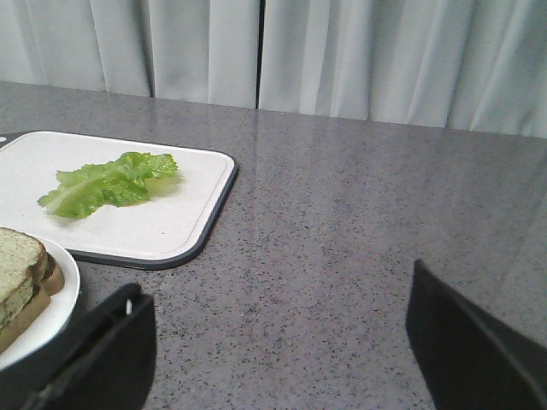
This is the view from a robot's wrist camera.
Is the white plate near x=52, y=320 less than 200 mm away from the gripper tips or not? No
